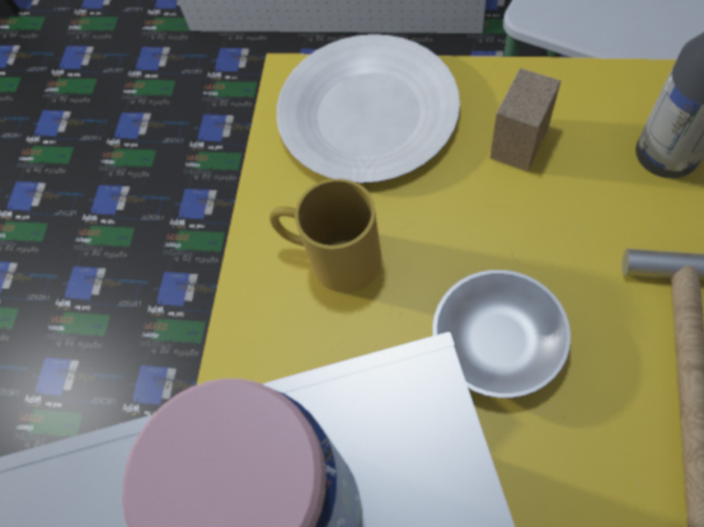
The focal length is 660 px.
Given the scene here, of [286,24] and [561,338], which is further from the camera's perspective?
[286,24]

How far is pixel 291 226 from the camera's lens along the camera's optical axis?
28.57 inches

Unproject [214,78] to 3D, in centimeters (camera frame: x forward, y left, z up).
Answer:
(191.6, 39.7, 53.4)

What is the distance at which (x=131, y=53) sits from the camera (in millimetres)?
1991

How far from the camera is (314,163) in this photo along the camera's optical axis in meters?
0.737

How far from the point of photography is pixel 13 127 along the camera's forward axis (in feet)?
6.278

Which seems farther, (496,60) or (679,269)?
(496,60)

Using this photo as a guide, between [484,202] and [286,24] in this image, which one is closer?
[484,202]

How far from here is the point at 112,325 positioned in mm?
1607

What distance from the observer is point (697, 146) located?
0.652 metres

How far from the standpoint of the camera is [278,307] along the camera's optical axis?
685 mm

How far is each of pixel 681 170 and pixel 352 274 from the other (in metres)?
0.361

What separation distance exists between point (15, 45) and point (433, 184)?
1838mm

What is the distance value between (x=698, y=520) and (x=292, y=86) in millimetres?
603

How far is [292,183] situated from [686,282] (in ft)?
1.370

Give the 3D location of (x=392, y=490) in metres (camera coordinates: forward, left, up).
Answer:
(0.319, -0.019, -0.110)

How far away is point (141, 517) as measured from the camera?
0.689ft
